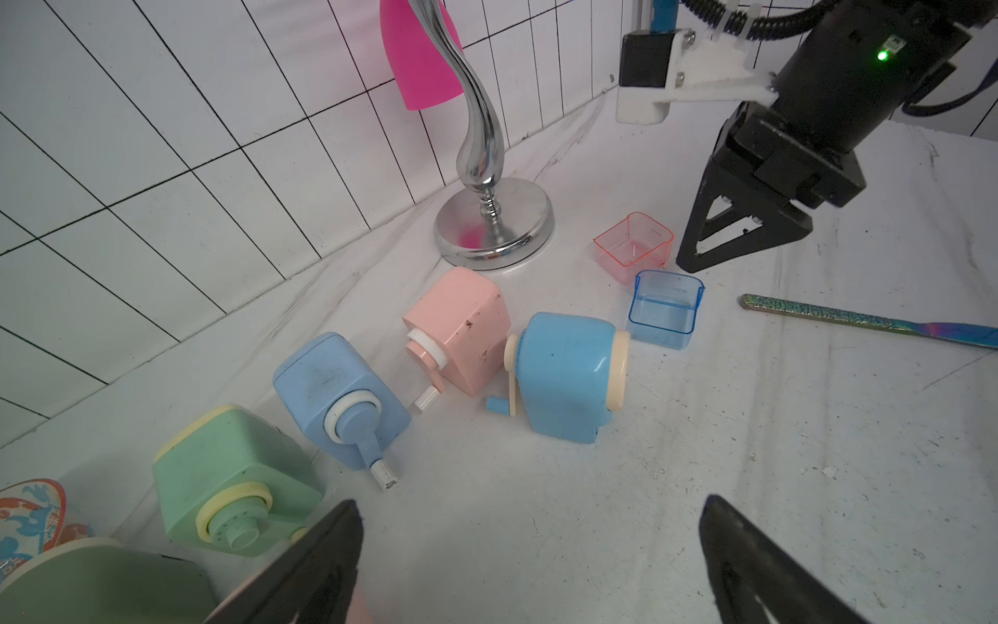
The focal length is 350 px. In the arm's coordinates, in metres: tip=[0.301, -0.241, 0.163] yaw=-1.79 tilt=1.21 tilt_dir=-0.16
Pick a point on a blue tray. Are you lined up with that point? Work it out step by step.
Blue tray: at (667, 311)
Spot straight below the gripper: (556, 586)
Gap right in the picture: about 0.113 m
Gap up in the picture: about 0.183 m
Picture right, in the arm's axes = (cos(yaw), sin(yaw)) = (cos(-1.79), sin(-1.79)) = (-0.217, -0.976)
Picture up, in the arm's axes = (-sin(yaw), cos(yaw)) = (0.976, -0.217)
Move = gap right * picture right + gap up * picture up = 0.113 * (-0.217, -0.976) + 0.183 * (0.976, -0.217) = (0.154, -0.150) m
Target = tip + move = (0.301, -0.241) + (0.154, -0.150) = (0.455, -0.391) m
Distance to move = sqrt(0.154^2 + (-0.150)^2) = 0.215 m
Lined up (within 0.02 m)? 0.215 >= 0.02, so no
